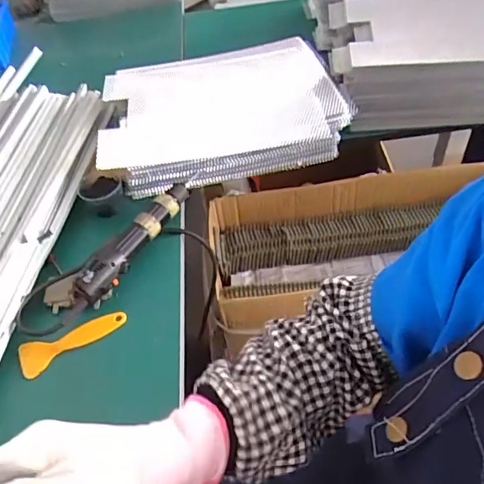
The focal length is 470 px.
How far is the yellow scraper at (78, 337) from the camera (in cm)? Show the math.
Opposite edges: (21, 372), (124, 311)
Real size parallel to the image plane ≈ 14.7 cm
Size in the image = √((124 - 21)² + (372 - 311)²) = 120 px
Depth = focal length × real size / size in the image = 470 × 14.7 / 120 = 57.6 cm
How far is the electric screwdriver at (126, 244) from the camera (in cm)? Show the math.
Opposite edges: (190, 177), (74, 315)
Real size parallel to the image plane ≈ 24.4 cm
Size in the image = √((190 - 74)² + (315 - 177)²) = 180 px
Depth = focal length × real size / size in the image = 470 × 24.4 / 180 = 63.7 cm
